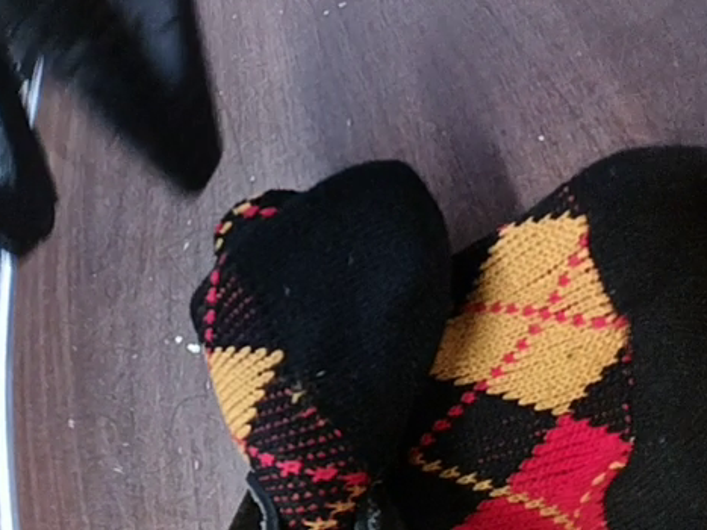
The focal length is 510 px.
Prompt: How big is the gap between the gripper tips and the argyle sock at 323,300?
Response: 4.4 cm

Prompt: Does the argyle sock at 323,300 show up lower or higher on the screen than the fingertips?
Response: higher

